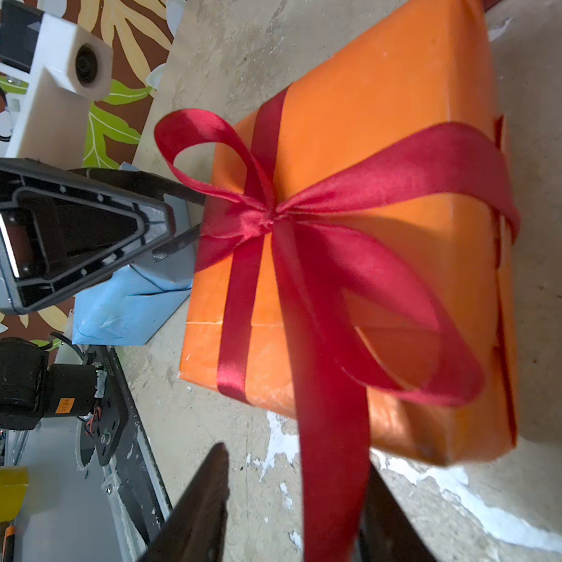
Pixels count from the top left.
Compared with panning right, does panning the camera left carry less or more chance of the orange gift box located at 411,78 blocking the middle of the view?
Less
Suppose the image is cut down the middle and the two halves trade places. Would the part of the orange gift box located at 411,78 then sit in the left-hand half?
Yes
